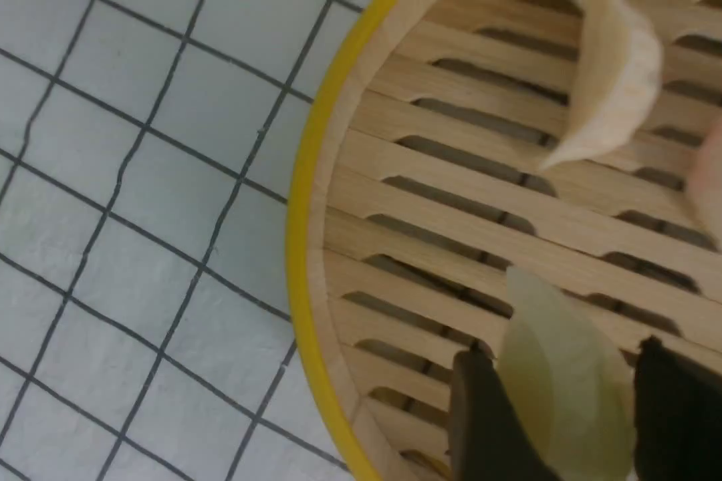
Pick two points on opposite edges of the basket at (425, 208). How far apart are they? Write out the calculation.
Actual size ≈ 12.8 cm
Edge pixels: (287, 240), (710, 240)
Size in the image = 710 - 287 = 423 px
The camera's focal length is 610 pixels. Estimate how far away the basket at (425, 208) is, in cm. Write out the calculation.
Distance = focal length * actual size / size in the image = 610 * 12.8 / 423 = 18.5 cm
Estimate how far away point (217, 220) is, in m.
0.247
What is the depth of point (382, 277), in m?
0.202
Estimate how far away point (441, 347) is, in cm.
19.7
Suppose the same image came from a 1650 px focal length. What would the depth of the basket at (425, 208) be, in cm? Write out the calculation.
Distance = focal length * actual size / size in the image = 1650 * 12.8 / 423 = 49.9 cm
